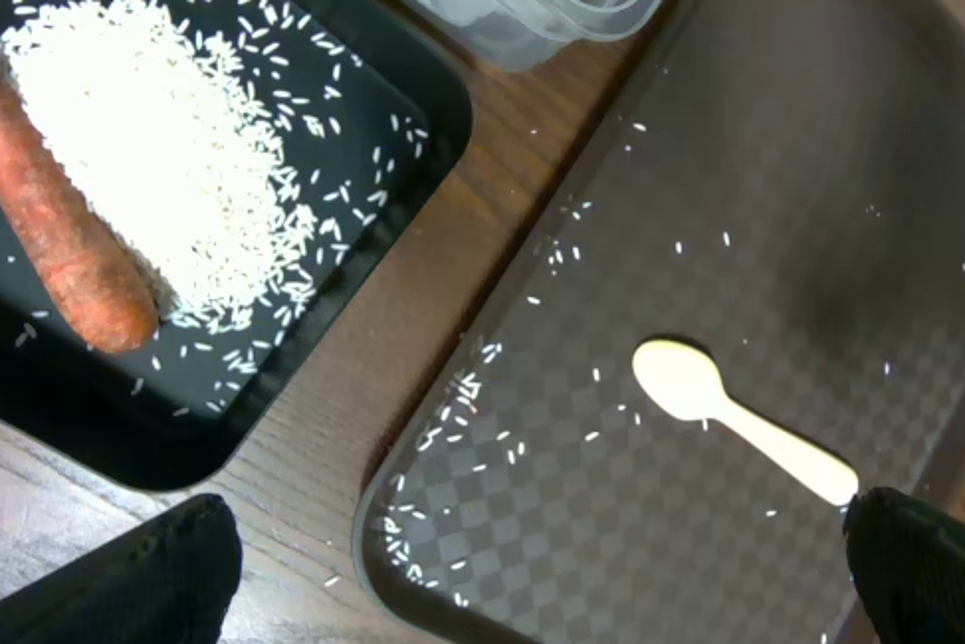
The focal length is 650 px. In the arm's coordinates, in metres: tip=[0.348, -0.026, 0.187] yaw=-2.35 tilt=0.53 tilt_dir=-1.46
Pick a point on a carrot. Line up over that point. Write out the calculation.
Carrot: pixel (86, 268)
Spot straight below the gripper: (380, 353)
Error right in the image ≈ -0.101 m
Error up in the image ≈ 0.037 m
Image right, in the arm's axes = (cos(yaw), sin(yaw)) = (cos(-2.35), sin(-2.35)) = (-0.703, -0.711)
Image up, in the arm's axes = (-sin(yaw), cos(yaw)) = (0.711, -0.703)
Move = error right × image right + error up × image up = -0.101 × (-0.703, -0.711) + 0.037 × (0.711, -0.703) = (0.097, 0.046) m
New position = tip + move = (0.348, -0.026) + (0.097, 0.046) = (0.445, 0.020) m
Distance to move = √(0.097² + 0.046²) = 0.107 m
Lined up before the move (within 0.02 m)? 0.107 ≥ 0.02, so no
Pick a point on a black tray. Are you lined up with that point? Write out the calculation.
Black tray: pixel (825, 111)
Spot straight below the gripper: (380, 353)
Error right in the image ≈ 0.232 m
Error up in the image ≈ 0.122 m
Image right, in the arm's axes = (cos(yaw), sin(yaw)) = (cos(-2.35), sin(-2.35)) = (-0.703, -0.711)
Image up, in the arm's axes = (-sin(yaw), cos(yaw)) = (0.711, -0.703)
Move = error right × image right + error up × image up = 0.232 × (-0.703, -0.711) + 0.122 × (0.711, -0.703) = (-0.076, -0.251) m
New position = tip + move = (0.348, -0.026) + (-0.076, -0.251) = (0.272, -0.277) m
Distance to move = √((-0.076)² + (-0.251)²) = 0.262 m
Lined up (within 0.02 m)? 0.262 ≥ 0.02, so no
